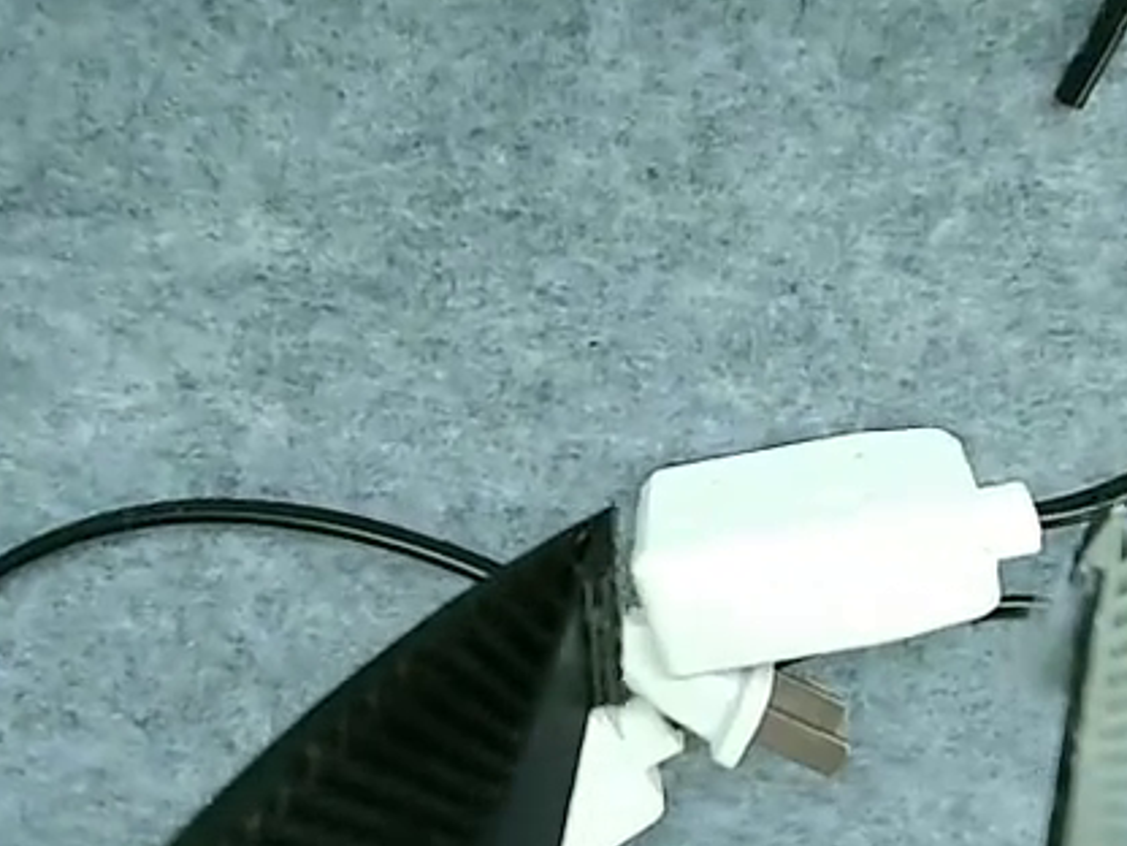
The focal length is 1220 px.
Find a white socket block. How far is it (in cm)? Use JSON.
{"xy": [843, 540], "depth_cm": 16.5}
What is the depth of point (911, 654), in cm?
20.5
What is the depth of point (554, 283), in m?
0.176
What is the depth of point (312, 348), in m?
0.180
